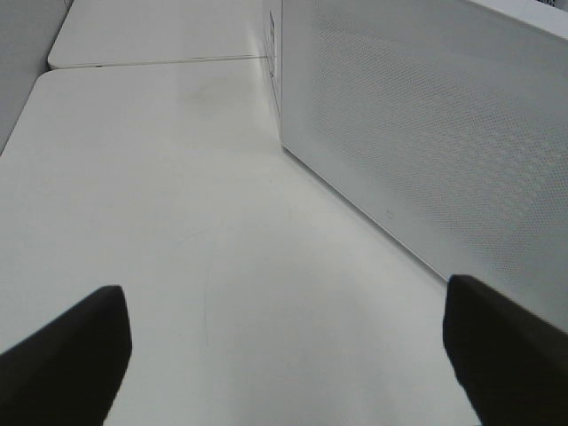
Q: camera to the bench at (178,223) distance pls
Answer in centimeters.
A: 47.4 cm
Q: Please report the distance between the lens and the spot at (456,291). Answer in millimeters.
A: 113 mm
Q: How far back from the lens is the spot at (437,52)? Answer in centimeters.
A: 31.1 cm
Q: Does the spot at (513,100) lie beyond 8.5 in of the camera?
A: yes
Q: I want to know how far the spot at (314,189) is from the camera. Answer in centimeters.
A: 51.0 cm
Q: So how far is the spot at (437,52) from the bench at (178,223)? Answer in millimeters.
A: 304 mm
